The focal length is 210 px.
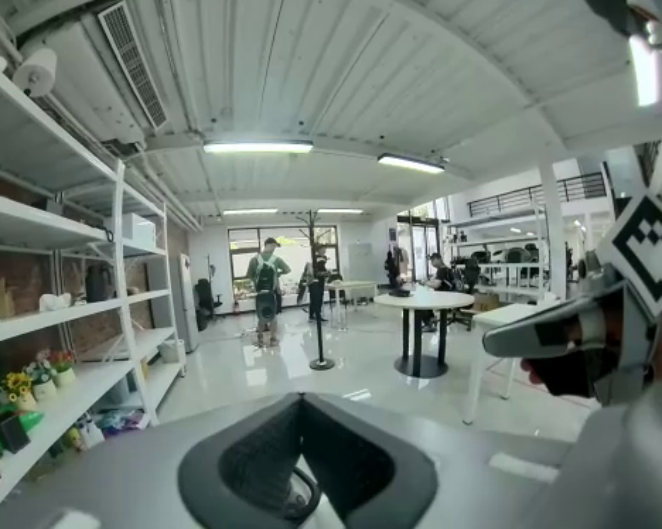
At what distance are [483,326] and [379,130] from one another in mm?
2587

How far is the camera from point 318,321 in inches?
84.87

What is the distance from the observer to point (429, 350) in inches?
92.56

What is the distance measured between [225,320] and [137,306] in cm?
275.4

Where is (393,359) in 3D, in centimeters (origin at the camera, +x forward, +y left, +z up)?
(218.3, -71.7, -103.3)

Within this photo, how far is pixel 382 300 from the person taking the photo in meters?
1.969

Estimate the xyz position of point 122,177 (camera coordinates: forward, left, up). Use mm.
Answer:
(1010, 1341, 644)

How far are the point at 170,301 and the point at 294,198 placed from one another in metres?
3.182

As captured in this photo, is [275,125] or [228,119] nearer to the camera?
[228,119]

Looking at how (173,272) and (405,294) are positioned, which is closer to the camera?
(405,294)

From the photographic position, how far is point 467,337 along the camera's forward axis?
2666mm

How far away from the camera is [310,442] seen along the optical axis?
0.082 m

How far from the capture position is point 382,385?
1667 mm

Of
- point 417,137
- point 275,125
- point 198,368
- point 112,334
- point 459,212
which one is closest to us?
point 112,334

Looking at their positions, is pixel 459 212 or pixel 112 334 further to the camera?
pixel 459 212

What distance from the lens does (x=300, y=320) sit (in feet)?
14.484

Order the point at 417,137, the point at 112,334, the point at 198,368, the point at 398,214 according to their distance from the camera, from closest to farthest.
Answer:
the point at 112,334, the point at 198,368, the point at 417,137, the point at 398,214

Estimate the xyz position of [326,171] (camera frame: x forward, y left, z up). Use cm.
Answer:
(370.4, 6.5, 163.8)

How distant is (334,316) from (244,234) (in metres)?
2.981

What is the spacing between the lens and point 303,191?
4392 mm

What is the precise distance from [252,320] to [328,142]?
12.823 ft

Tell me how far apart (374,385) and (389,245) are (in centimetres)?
440.6

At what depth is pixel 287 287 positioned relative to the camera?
17.213 feet
